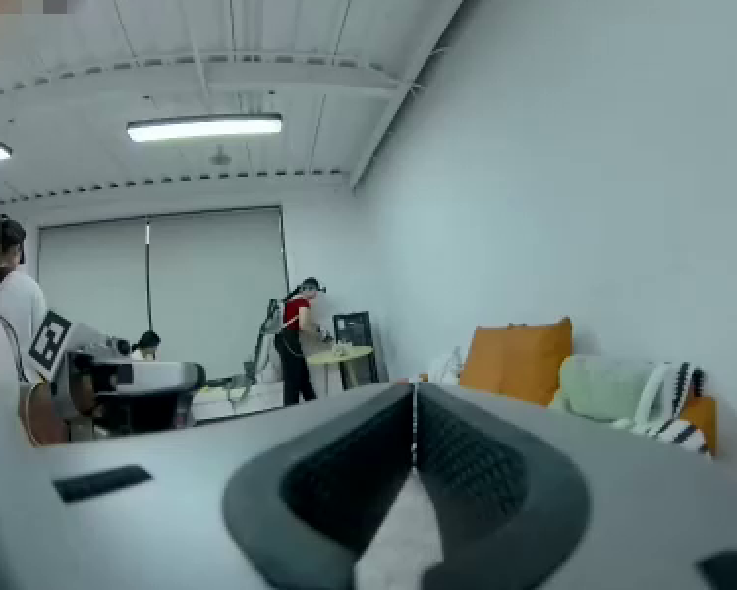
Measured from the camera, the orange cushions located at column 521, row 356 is 4 ft away.
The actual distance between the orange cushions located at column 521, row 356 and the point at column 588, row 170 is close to 3 ft.
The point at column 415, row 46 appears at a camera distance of 6 ft.
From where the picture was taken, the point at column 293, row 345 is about 10 ft away.
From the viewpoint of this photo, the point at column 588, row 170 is 3 ft away.
